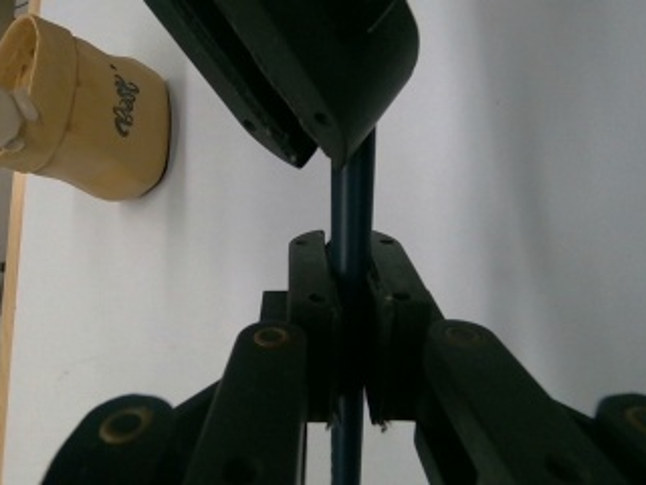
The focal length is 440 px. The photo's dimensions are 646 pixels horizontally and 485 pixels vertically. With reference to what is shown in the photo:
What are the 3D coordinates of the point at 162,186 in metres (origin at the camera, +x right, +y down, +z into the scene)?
(-0.095, -0.033, 0.252)

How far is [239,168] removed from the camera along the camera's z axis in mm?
216

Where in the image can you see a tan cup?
(83, 108)

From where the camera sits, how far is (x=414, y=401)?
7.4cm

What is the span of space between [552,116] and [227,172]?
145mm

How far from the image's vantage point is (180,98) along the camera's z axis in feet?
0.824

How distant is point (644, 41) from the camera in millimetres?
127

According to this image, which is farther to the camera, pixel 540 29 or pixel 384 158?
pixel 384 158

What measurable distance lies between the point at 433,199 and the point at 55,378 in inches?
11.81

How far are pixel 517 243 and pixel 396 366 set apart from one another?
8.6 centimetres

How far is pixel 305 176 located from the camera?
0.192 metres

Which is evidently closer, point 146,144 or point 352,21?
point 352,21

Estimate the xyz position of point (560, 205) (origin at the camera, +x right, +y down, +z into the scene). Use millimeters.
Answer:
(70, -11, 134)

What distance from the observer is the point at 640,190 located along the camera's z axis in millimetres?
124

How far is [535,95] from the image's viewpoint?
141 millimetres

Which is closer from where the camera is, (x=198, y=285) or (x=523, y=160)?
(x=523, y=160)

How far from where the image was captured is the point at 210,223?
225 millimetres
